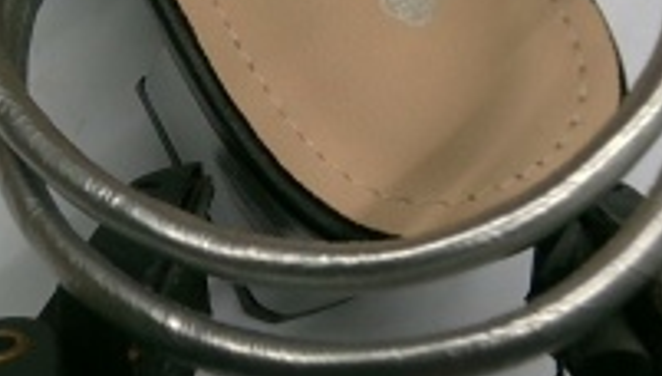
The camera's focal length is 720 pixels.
Tell me the distance from the viewpoint to the point at <120, 14>. (Unit: m)
0.135m
Which is more close to camera, the point at <24, 338> or the point at <281, 314>?
the point at <24, 338>
Q: distance between the point at <24, 338> and the point at <120, 14>, in m?
0.083m
